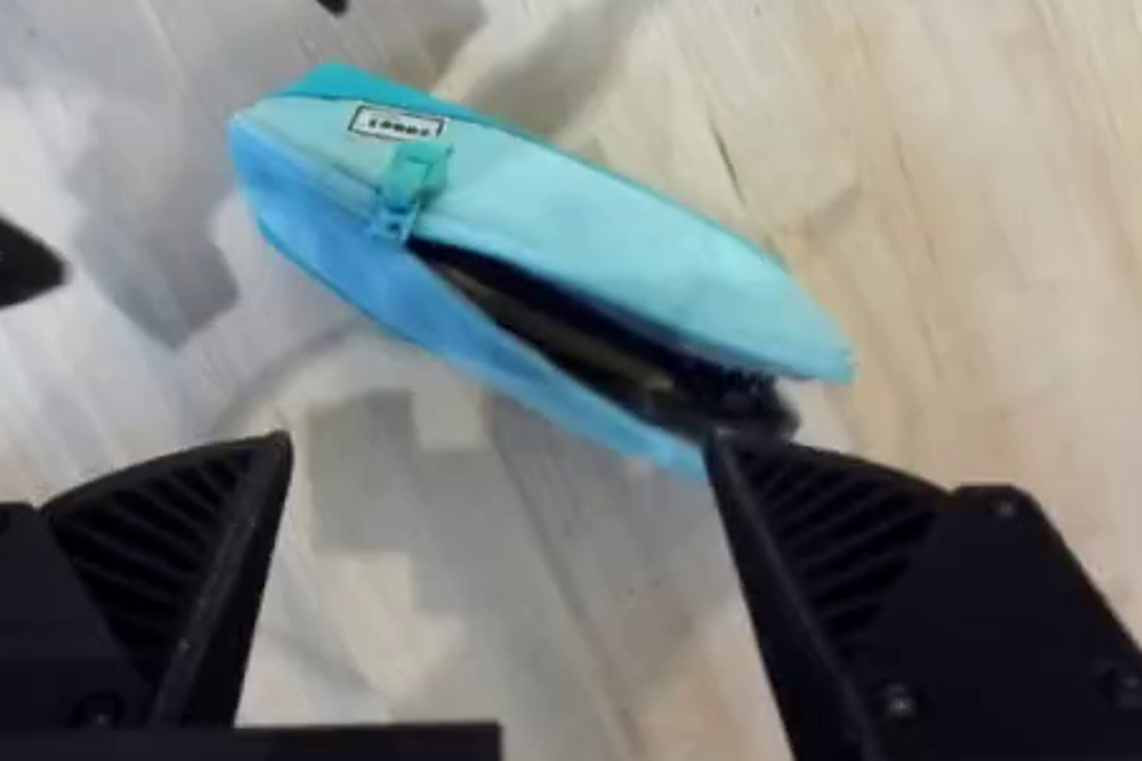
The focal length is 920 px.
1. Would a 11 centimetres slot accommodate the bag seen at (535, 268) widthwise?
Yep
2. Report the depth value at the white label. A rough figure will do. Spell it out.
Thirty-two centimetres
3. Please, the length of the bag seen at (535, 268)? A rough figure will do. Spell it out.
Twenty-two centimetres
